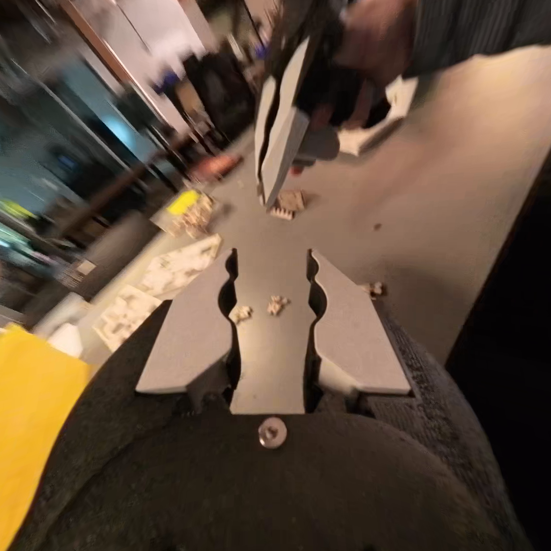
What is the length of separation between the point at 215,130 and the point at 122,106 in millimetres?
723

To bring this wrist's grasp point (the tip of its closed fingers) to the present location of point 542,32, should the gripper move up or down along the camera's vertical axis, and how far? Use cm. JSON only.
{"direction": "up", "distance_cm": 15.5}

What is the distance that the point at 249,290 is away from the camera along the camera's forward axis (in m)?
0.266

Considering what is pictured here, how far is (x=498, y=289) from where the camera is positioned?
145 millimetres

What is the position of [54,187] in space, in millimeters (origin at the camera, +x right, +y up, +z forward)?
(-4440, 1777, 4654)

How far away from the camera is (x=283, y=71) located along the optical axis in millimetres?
182

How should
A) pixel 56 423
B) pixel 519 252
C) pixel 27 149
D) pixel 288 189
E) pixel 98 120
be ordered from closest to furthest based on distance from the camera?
pixel 519 252, pixel 56 423, pixel 288 189, pixel 27 149, pixel 98 120

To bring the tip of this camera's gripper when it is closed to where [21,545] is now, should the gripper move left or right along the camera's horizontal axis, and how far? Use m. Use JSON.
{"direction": "left", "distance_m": 0.044}

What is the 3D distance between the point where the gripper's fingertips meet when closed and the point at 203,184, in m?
0.598

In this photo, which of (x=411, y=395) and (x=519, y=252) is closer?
(x=411, y=395)

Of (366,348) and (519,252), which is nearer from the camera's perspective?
(366,348)

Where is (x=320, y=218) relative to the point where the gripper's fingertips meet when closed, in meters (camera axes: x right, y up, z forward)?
(0.054, 0.055, 0.131)

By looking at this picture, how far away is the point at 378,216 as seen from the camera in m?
0.235

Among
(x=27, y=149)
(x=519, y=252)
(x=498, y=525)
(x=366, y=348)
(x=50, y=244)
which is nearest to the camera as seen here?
(x=498, y=525)

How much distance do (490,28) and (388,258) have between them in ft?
0.581

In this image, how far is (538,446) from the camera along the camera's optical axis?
0.333 feet

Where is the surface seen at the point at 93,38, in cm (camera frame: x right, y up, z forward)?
(-278.3, 361.0, 352.7)

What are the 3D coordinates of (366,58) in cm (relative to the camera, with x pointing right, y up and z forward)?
(7.0, 16.7, 17.8)

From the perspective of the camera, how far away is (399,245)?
0.662ft

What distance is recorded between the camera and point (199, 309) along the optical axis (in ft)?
0.290

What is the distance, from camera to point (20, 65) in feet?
12.014

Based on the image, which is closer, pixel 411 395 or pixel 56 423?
pixel 411 395

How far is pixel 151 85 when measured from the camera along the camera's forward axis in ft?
12.139

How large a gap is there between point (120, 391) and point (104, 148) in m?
6.713

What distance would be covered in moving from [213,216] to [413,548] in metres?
0.484

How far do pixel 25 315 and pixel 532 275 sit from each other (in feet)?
18.206

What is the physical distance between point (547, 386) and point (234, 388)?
0.585 ft
